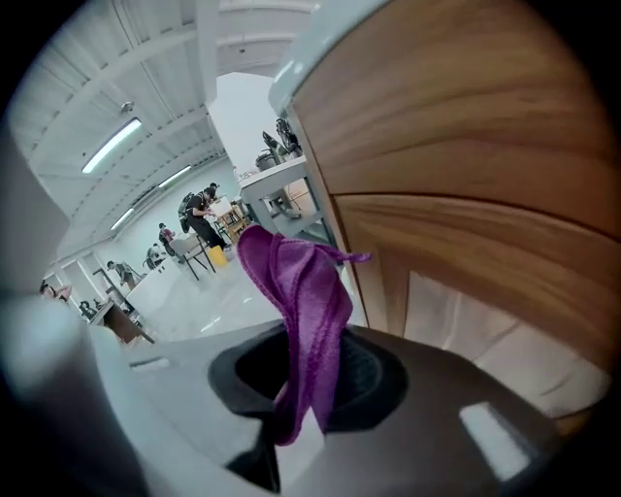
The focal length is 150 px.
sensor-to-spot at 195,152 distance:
134.0 in
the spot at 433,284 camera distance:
3.2 in
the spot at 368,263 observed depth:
5.2 in
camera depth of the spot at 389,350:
2.4 in
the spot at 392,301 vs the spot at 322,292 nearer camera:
the spot at 322,292
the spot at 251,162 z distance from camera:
98.5 in
